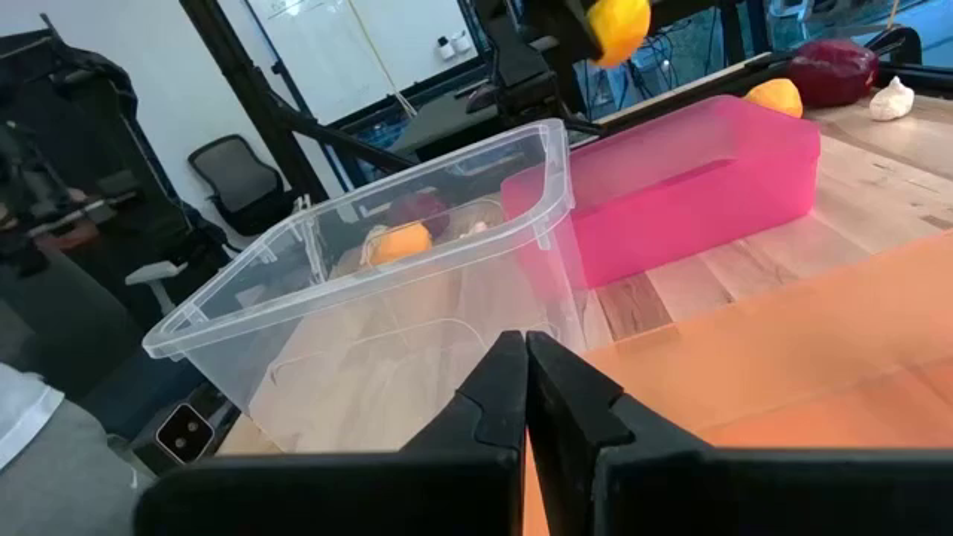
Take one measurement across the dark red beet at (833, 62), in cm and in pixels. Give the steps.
Real size ≈ 7.1 cm
Edges: (833, 39), (833, 104)
Size in the image = 104 - 39 = 65 px
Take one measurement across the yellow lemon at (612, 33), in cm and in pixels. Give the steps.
Real size ≈ 4.5 cm
Edges: (594, 33), (646, 33)
Size in the image = 646 - 594 = 52 px
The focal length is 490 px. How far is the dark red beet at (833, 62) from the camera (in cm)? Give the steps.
Depth = focal length × real size / size in the image = 490 × 7.1 / 65 = 53.5 cm
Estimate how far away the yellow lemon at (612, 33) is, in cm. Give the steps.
Depth = focal length × real size / size in the image = 490 × 4.5 / 52 = 42.4 cm
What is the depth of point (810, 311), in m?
0.230
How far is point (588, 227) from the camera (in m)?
0.383
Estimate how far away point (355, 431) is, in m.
0.292
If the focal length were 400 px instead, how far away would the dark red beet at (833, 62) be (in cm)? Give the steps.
Depth = focal length × real size / size in the image = 400 × 7.1 / 65 = 43.7 cm
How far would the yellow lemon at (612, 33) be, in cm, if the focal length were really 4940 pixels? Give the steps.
Depth = focal length × real size / size in the image = 4940 × 4.5 / 52 = 427.5 cm
